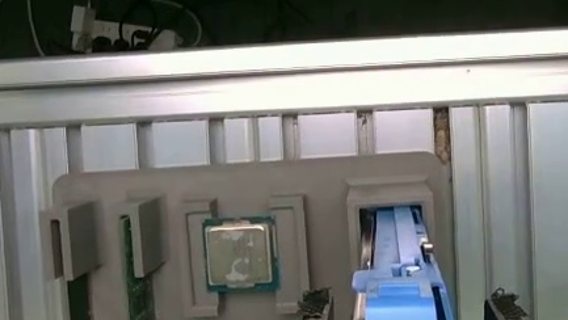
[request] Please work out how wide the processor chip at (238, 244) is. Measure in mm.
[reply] approx. 34 mm
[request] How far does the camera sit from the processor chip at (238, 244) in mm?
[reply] approx. 256 mm
